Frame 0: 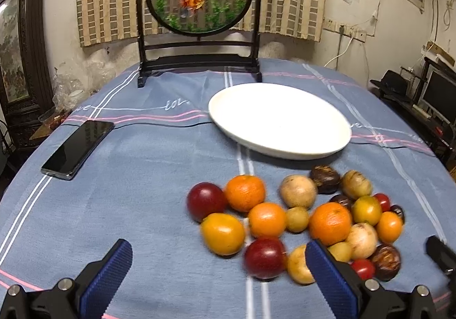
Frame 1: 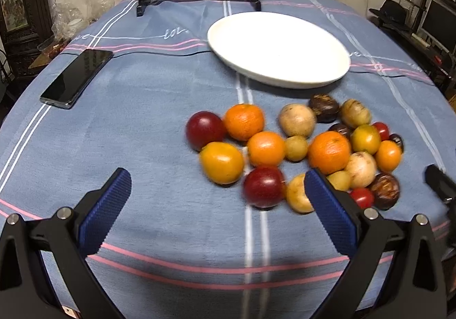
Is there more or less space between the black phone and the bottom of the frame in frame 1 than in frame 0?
more

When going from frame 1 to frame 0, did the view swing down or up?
up

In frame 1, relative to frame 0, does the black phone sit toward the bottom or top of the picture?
top

